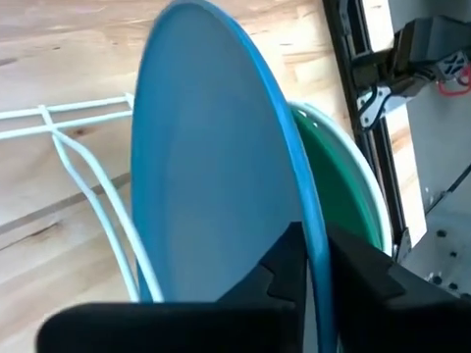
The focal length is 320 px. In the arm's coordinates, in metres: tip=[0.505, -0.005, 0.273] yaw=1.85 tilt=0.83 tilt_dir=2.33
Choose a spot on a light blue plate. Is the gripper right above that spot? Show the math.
Light blue plate: at (216, 167)
Spot straight below the gripper: (95, 194)
Error right in the picture ≈ 0.008 m
Error up in the picture ≈ 0.024 m
Picture right, in the arm's axes = (cos(yaw), sin(yaw)) = (cos(1.85), sin(1.85)) = (-0.276, 0.961)
Picture up, in the arm's axes = (-sin(yaw), cos(yaw)) = (-0.961, -0.276)
Move = error right × picture right + error up × picture up = 0.008 × (-0.276, 0.961) + 0.024 × (-0.961, -0.276) = (-0.025, 0.001) m
New position = tip + move = (0.505, -0.005) + (-0.025, 0.001) = (0.480, -0.004) m
Length of the move = √((-0.025)² + 0.001²) = 0.025 m
Lined up (within 0.02 m)? 0.025 ≥ 0.02, so no
